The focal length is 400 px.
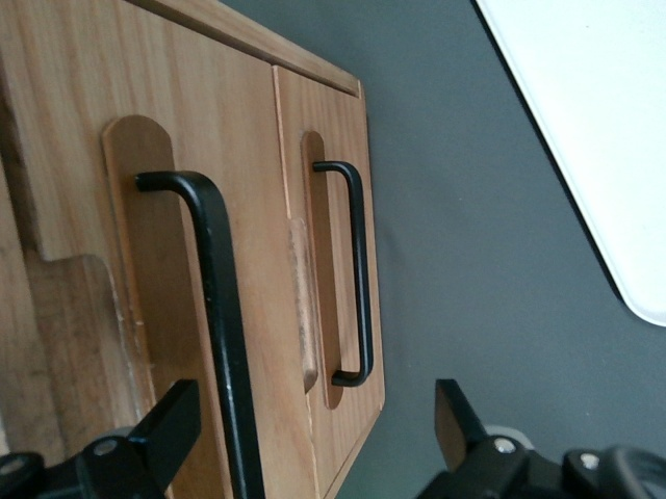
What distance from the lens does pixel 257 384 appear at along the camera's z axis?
218 mm

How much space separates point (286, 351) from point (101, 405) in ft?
0.41

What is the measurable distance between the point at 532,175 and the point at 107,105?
0.33 metres

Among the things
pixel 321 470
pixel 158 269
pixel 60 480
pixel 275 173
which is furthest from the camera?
pixel 321 470

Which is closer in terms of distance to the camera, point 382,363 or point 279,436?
point 279,436

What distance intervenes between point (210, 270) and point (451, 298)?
311mm

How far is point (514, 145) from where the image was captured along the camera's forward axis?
1.154ft

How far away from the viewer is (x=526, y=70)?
0.34 metres

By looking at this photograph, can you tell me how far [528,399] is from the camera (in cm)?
39.2

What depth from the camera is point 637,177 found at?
32.0cm

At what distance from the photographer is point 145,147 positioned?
15.0cm

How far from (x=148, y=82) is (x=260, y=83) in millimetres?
81

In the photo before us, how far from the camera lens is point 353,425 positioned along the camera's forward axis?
0.35 meters

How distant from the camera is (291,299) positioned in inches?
9.99

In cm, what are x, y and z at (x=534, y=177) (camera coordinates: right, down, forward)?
(17.3, -6.4, 35.1)

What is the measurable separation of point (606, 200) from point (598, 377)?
0.16 meters

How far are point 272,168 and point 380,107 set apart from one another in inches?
7.88

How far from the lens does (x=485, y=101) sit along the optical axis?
0.35 m

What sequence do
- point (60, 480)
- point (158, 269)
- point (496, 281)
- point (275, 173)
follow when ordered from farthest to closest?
point (496, 281) → point (275, 173) → point (158, 269) → point (60, 480)

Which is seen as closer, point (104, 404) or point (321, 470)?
point (104, 404)

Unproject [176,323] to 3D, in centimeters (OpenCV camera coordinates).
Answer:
(-6.5, 3.0, 16.2)

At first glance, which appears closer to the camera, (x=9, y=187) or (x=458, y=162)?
(x=9, y=187)

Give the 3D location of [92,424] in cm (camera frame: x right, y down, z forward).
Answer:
(-8.2, 5.8, 13.2)
